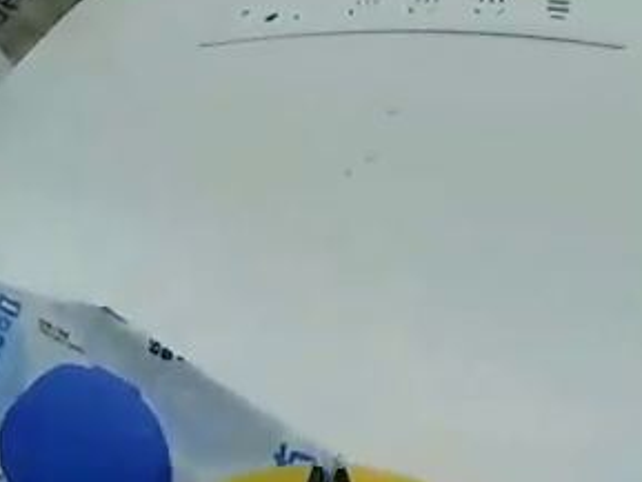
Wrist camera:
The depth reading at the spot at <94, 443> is 16 cm.
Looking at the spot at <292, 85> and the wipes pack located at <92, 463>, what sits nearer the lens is the wipes pack located at <92, 463>.
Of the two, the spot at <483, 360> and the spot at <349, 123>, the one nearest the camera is the spot at <483, 360>.
